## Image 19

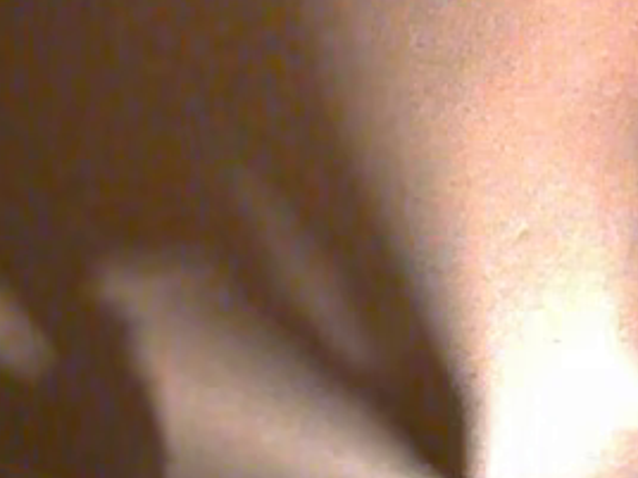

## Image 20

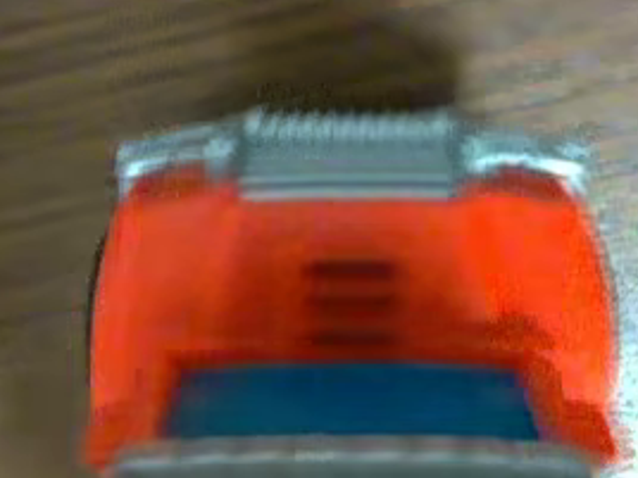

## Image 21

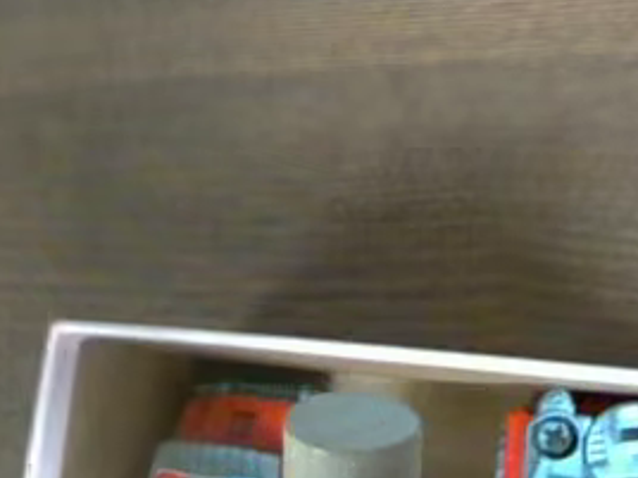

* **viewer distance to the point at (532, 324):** 26.9 centimeters
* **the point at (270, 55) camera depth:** 32.3 centimeters
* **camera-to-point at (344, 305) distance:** 28.8 centimeters
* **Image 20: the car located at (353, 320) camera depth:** 7.6 centimeters
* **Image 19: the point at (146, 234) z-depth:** 8.8 centimeters
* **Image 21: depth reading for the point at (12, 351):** 32.1 centimeters
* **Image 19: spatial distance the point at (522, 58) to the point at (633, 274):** 3.0 centimeters
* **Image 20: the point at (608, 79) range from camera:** 11.1 centimeters
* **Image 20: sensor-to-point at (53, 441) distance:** 12.7 centimeters
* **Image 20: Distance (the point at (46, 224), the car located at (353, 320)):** 6.1 centimeters
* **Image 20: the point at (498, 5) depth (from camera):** 10.8 centimeters
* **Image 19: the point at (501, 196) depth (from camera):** 9.0 centimeters
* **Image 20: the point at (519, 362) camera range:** 7.5 centimeters
